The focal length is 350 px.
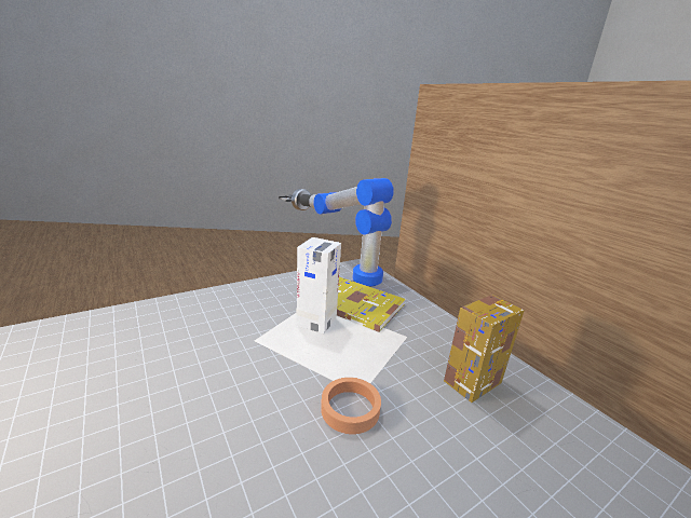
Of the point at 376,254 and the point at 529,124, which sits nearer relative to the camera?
the point at 529,124

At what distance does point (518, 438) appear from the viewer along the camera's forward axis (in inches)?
21.65

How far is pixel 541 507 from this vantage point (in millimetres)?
454

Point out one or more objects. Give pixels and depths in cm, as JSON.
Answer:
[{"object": "book", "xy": [366, 304], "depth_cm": 85.9}, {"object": "box", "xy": [482, 345], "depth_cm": 57.1}]

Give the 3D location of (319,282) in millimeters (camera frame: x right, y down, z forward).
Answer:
(-54, 48, 722)

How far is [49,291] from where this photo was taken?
2247mm

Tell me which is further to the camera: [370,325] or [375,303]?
[375,303]

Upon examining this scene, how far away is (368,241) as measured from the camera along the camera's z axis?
95.0 cm

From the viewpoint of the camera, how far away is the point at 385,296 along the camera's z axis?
0.91 metres

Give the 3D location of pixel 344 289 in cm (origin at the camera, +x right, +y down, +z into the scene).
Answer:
(-0.1, 8.1, 92.2)

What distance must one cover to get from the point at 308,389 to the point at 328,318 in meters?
0.19

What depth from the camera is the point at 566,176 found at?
745 millimetres

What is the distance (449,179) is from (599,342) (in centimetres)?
54.0

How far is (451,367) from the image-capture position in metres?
0.63

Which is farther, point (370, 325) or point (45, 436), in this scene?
point (370, 325)

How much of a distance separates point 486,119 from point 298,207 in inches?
26.34

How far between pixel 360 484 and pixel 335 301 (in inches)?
15.16

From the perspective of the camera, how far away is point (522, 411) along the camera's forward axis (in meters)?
0.60
